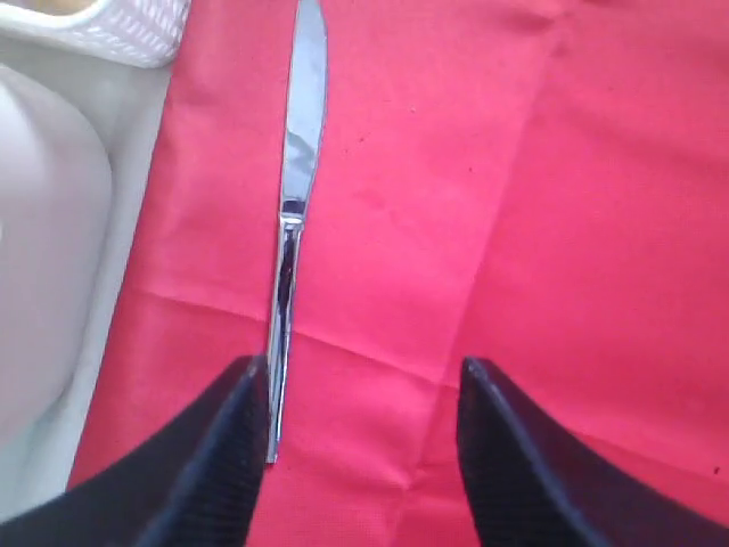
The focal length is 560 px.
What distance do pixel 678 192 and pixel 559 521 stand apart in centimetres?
22.5

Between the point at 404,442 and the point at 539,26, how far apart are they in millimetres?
194

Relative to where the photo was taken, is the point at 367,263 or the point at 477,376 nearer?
the point at 477,376

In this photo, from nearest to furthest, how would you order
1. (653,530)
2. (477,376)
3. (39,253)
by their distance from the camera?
(653,530)
(477,376)
(39,253)

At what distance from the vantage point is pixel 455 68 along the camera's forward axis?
9.72 inches

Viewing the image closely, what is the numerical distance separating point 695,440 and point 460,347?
0.115 m

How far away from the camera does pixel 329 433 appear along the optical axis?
0.254m

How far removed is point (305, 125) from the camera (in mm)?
246

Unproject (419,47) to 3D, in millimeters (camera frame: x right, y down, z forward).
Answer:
(25, -88, 246)

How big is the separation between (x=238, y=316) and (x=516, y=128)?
0.149 metres

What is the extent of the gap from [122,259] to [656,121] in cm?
24.3

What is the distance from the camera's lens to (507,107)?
24.8cm

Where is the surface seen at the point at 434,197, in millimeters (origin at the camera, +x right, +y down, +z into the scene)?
(32, -22, 249)

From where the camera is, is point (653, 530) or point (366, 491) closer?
point (653, 530)

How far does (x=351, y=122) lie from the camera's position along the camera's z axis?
0.247 m

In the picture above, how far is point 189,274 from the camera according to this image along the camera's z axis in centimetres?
24.9

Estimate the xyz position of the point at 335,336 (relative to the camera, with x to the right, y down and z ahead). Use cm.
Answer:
(-1.2, 4.0, 25.1)

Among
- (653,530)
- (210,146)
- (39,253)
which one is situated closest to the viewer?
(653,530)

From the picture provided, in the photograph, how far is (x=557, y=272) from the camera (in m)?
0.252

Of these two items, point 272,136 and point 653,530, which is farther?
point 272,136

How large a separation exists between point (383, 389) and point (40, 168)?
16.0 centimetres

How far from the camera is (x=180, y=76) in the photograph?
24.6 cm

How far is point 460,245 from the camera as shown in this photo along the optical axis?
0.821ft
